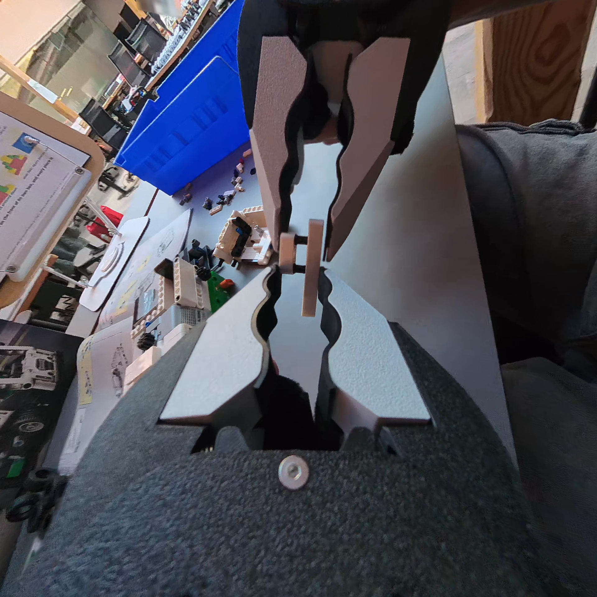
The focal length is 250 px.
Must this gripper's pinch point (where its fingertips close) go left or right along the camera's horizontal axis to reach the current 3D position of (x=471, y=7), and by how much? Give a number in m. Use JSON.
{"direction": "right", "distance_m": 0.113}

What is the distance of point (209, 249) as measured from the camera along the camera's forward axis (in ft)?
1.091

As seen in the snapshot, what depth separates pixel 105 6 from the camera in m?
4.624

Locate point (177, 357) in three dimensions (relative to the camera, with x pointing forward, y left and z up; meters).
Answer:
(0.080, 0.039, -0.019)

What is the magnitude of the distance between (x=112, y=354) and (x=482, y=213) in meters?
0.481

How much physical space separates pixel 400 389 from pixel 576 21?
887mm

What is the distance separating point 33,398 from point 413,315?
0.545 metres

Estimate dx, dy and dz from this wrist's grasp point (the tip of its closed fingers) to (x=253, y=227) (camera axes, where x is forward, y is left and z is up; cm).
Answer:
(13.3, 5.1, 6.7)

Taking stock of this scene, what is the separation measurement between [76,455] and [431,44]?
0.499 metres

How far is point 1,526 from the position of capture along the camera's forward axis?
0.315 metres

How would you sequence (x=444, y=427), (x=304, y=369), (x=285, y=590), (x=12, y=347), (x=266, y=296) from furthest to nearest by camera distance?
1. (x=12, y=347)
2. (x=304, y=369)
3. (x=266, y=296)
4. (x=444, y=427)
5. (x=285, y=590)

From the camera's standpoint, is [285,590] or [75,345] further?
[75,345]

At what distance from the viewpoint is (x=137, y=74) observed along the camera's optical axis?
12.017 ft

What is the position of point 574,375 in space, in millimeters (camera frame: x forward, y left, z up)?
(226, -250, -70)

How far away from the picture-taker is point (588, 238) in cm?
22.6

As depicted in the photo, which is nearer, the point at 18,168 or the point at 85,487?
the point at 85,487

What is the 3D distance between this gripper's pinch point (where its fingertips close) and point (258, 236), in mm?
140

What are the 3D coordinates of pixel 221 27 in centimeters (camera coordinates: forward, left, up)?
(42.8, 13.1, 46.4)

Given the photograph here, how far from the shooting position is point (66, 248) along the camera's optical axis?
2.900 m

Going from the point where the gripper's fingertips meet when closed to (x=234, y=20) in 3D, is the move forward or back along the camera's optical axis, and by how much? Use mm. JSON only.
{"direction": "forward", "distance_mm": 268}

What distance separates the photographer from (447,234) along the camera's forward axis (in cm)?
16.6

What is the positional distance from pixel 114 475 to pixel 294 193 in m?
0.280

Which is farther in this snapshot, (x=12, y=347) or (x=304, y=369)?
(x=12, y=347)

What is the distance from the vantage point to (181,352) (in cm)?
8.2

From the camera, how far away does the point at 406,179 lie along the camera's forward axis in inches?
7.99

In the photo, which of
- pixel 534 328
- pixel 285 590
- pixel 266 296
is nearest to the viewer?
pixel 285 590

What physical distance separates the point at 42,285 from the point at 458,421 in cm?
221.0
